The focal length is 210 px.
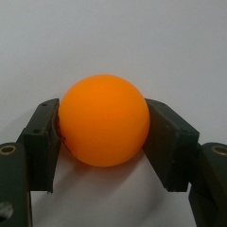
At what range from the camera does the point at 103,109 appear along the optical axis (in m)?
0.07

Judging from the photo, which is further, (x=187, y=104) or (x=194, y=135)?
(x=187, y=104)

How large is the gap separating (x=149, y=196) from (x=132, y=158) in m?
0.02

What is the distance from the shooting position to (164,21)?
165 mm

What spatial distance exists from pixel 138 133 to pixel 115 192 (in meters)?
0.04

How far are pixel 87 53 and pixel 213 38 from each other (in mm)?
92

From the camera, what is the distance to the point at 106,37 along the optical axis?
0.493ft

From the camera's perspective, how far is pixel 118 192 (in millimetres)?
100

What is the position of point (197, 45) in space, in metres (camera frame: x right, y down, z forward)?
(0.058, -0.048, 0.155)

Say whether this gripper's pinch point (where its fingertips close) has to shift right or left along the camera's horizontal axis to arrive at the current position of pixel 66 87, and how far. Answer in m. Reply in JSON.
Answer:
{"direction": "left", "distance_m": 0.020}

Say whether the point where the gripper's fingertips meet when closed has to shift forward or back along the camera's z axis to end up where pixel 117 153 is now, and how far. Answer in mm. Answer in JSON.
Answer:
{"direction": "back", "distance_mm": 35}

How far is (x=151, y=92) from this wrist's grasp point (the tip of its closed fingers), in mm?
40

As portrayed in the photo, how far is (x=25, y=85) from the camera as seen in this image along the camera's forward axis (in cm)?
12.2

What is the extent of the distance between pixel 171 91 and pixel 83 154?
0.08 m

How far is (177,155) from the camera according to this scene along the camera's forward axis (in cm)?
7.5

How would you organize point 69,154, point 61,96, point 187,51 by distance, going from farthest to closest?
point 187,51 → point 61,96 → point 69,154

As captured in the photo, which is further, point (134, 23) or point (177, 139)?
point (134, 23)

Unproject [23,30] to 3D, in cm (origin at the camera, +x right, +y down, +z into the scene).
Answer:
(-6.7, -6.2, 14.5)

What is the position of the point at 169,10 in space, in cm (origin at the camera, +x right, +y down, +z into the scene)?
(4.4, -8.3, 17.3)

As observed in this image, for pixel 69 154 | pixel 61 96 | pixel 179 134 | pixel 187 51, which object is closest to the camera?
pixel 179 134

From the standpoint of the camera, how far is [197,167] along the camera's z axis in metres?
0.08

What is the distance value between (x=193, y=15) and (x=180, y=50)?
1.64 inches

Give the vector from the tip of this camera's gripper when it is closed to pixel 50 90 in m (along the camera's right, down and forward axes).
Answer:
(-0.030, -0.016, 0.011)

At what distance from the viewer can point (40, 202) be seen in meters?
0.09

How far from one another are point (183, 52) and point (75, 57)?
0.244 ft

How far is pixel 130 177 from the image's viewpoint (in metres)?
0.10

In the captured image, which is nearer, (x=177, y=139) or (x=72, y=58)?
(x=177, y=139)
